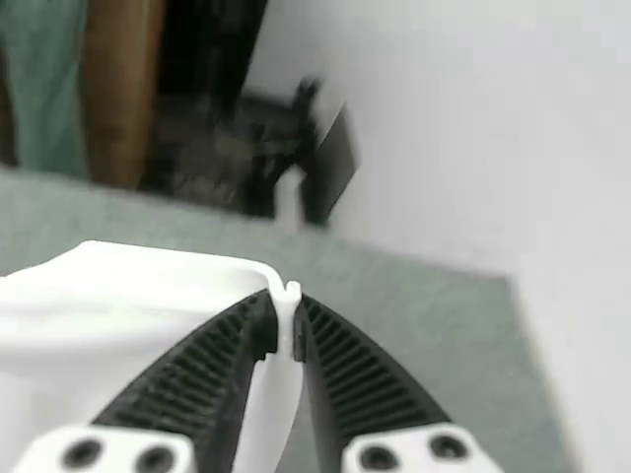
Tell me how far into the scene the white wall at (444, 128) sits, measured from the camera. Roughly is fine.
approx. 835 mm
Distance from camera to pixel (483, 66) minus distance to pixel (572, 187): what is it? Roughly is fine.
approx. 199 mm
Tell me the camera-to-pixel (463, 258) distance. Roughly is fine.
approx. 715 mm
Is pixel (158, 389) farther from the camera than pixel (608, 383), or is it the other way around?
pixel (608, 383)
